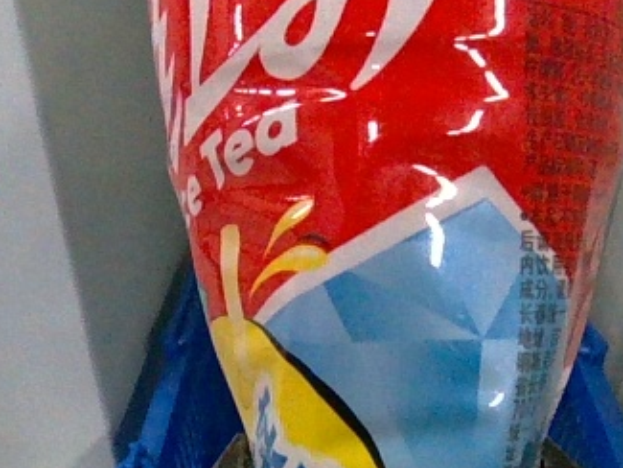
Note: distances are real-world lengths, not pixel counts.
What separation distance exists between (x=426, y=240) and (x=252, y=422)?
0.093ft

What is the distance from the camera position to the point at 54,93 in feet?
1.441

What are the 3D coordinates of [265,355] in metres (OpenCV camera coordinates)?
(-0.004, 0.012, 0.074)

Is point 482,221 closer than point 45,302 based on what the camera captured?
Yes

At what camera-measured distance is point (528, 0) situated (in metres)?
0.071

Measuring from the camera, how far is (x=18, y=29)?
39.9 centimetres

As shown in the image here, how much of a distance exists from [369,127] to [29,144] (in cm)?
40.3

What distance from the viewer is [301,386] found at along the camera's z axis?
0.232ft

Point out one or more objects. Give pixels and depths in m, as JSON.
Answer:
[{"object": "drink", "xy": [384, 206], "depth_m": 0.069}]

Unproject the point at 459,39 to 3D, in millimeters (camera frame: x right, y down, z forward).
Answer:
(13, -17, 70)

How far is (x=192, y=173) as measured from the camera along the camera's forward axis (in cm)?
8.5

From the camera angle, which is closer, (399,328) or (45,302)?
(399,328)

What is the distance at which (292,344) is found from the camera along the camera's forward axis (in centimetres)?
7.1

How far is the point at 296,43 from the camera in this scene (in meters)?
0.074

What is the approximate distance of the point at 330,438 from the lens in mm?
69

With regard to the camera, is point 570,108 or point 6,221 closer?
point 570,108
